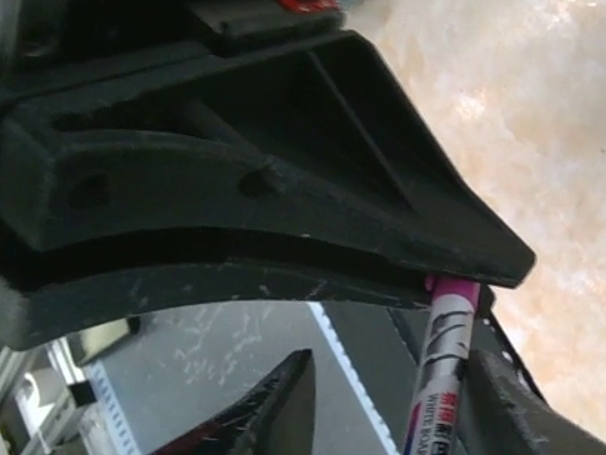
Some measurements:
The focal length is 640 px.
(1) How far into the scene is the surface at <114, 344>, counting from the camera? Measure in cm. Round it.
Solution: about 69 centimetres
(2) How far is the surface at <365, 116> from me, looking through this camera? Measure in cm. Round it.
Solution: about 17 centimetres
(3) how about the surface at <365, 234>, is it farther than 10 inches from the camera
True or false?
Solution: false
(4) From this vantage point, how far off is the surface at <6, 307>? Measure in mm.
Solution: about 129 millimetres
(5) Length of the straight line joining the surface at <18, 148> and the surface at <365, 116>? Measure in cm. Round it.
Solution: about 9 centimetres
